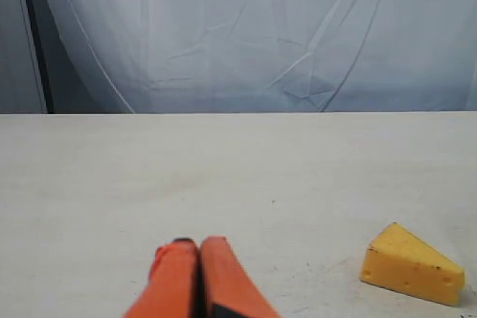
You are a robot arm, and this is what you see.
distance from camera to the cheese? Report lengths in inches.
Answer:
14.0
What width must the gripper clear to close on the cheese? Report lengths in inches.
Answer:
1.7
